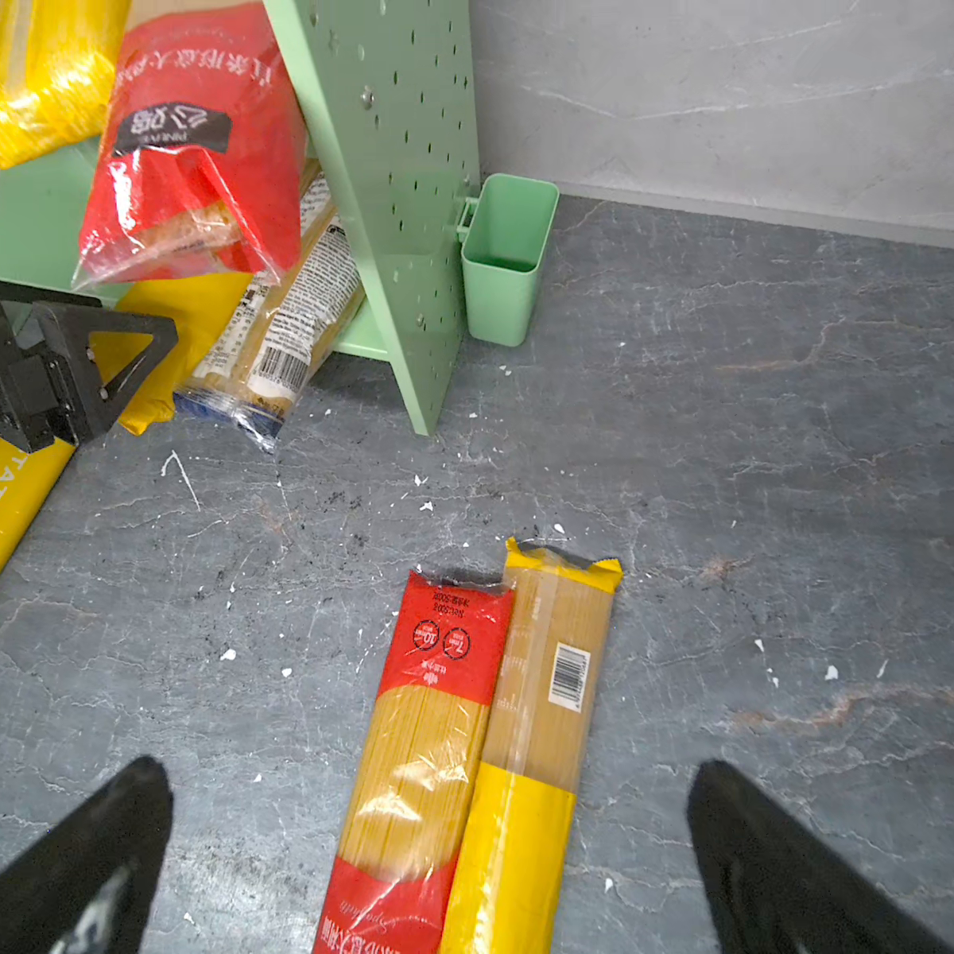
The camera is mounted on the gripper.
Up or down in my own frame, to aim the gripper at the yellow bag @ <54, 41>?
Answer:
up
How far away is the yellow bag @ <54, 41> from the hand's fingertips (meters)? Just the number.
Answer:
0.33
